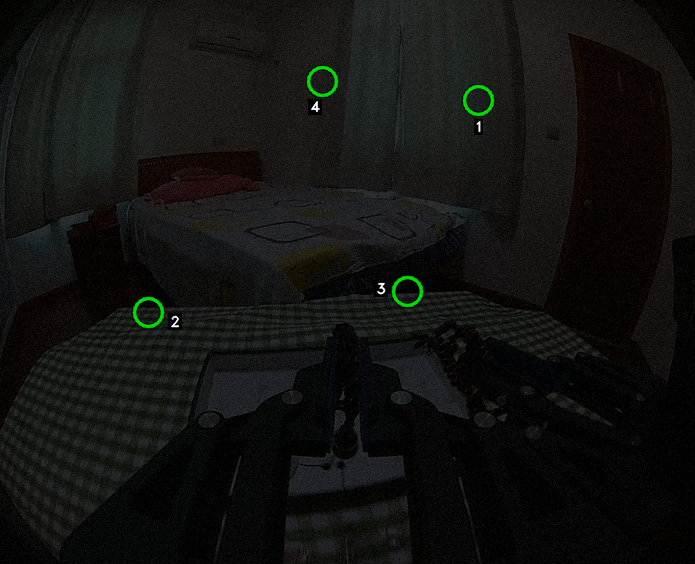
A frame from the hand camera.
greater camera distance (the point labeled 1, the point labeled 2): point labeled 1
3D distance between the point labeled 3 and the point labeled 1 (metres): 1.3
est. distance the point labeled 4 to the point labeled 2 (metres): 2.4
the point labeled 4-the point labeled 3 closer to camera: point labeled 3
